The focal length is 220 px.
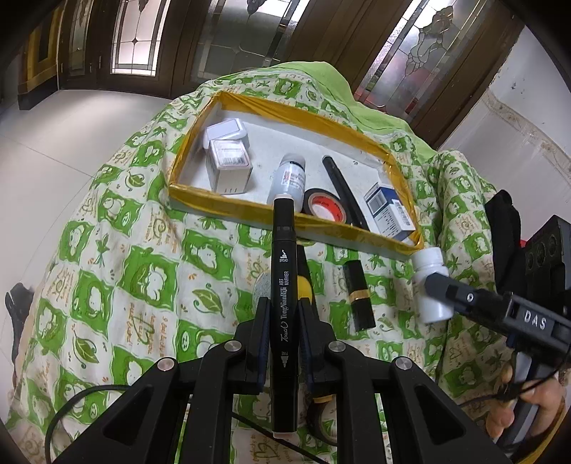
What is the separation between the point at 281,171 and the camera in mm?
214

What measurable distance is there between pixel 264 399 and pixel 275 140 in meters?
0.307

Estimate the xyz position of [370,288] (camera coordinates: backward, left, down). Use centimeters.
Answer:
(-22.4, -9.7, 4.6)

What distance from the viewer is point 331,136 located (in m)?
0.306

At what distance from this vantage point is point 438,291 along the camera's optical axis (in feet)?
0.446

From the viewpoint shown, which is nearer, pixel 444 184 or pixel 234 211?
pixel 234 211

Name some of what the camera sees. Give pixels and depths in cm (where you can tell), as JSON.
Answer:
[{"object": "black lipstick tube", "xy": [359, 296], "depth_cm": 20.3}, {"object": "yellow-taped tray", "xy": [228, 205], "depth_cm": 17.4}, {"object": "black pen", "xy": [343, 189], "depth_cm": 27.1}, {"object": "red-cored tape roll", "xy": [325, 209], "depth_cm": 25.4}, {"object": "white tiled floor", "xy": [54, 150]}, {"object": "black art marker", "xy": [284, 271], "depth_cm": 11.8}]

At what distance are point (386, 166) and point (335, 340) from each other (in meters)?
0.335

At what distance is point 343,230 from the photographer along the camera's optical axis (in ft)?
0.657

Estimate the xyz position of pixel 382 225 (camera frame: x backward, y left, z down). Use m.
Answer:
(-0.270, -0.133, -0.028)

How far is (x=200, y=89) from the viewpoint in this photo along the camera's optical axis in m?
0.293

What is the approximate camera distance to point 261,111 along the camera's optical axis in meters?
0.271

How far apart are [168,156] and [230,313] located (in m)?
0.172

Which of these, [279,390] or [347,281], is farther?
[347,281]

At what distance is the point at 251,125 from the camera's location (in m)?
0.287

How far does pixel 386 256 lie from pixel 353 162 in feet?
0.567

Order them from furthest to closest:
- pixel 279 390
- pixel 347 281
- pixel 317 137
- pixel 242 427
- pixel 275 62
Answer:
pixel 275 62
pixel 317 137
pixel 347 281
pixel 242 427
pixel 279 390

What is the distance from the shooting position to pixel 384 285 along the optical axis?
0.230m
